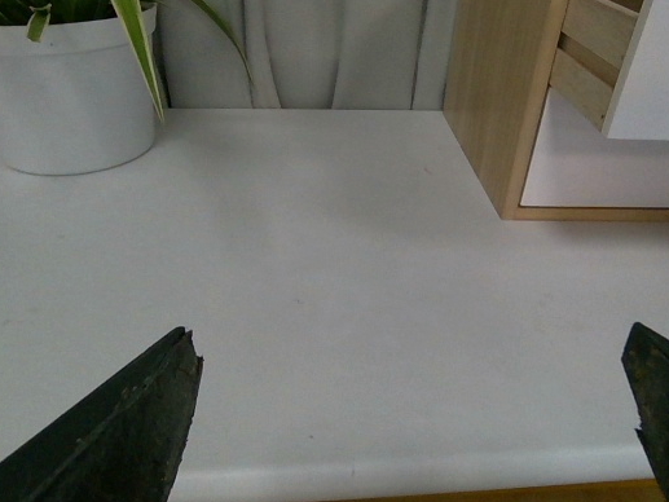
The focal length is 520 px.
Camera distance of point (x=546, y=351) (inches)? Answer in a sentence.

Point (x=546, y=351) lies at roughly 12.2in from the camera.

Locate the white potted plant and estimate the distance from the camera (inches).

(x=64, y=83), 17.3in

